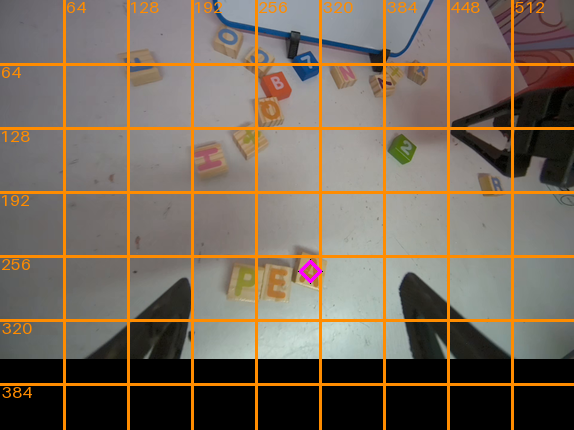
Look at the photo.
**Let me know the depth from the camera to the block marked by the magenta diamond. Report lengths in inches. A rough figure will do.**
8 inches

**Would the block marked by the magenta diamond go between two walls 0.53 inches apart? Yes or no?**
no

